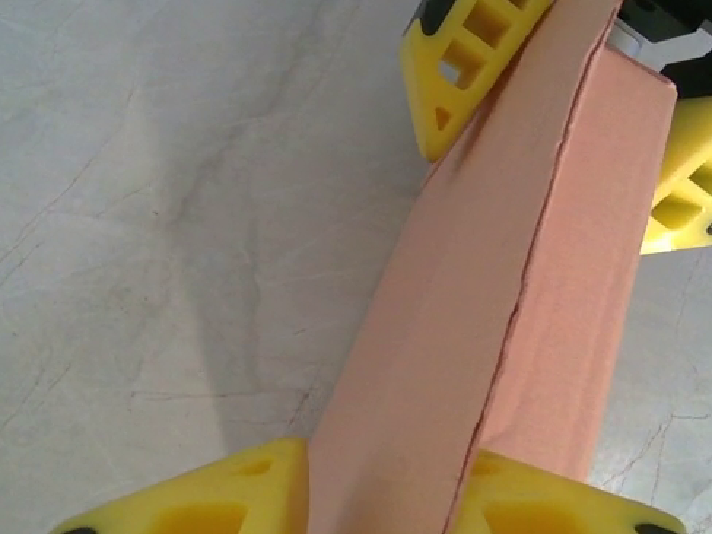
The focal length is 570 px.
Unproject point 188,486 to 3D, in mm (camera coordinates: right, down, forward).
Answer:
(-21, 28, 74)

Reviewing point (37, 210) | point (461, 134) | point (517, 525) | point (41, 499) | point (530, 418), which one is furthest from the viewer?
point (37, 210)

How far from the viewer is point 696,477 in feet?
0.709

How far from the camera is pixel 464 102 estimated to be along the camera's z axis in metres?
0.149

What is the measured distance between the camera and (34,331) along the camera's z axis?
0.195 metres

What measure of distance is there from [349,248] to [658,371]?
5.25 inches

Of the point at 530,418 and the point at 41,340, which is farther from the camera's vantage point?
the point at 41,340

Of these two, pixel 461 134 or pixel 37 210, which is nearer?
pixel 461 134

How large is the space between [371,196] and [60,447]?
0.142m

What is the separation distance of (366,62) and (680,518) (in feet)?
0.730

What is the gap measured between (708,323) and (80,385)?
0.807 ft

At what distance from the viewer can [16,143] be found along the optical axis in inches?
8.51

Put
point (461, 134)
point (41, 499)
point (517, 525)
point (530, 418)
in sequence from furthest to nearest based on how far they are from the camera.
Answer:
1. point (41, 499)
2. point (461, 134)
3. point (530, 418)
4. point (517, 525)

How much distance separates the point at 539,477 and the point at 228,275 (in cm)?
15.6

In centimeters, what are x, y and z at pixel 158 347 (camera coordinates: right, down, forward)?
(-6.9, 2.8, 20.0)

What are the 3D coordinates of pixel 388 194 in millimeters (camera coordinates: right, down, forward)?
(14, -30, 235)

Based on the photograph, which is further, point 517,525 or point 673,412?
point 673,412

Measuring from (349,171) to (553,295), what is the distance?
0.146 metres

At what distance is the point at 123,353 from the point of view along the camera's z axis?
197mm

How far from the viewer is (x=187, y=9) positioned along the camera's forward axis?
0.250 m

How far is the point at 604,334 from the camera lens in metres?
0.103

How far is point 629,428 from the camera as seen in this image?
218 millimetres

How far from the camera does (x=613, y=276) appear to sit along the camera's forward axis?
4.20 inches
